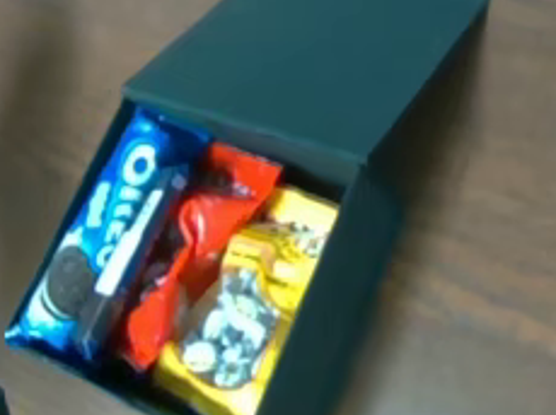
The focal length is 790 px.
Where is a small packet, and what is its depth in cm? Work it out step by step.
Pixel: (66, 322)
Edges: (50, 348), (180, 125)
Apparent span = sqrt((180 - 50)^2 + (348 - 125)^2) = 258 px
Actual span: about 16.6 cm
Distance = focal length * actual span / apparent span = 790 * 16.6 / 258 = 50.8 cm
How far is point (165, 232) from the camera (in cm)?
51.6
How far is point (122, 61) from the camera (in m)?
0.674
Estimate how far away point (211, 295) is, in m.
0.504
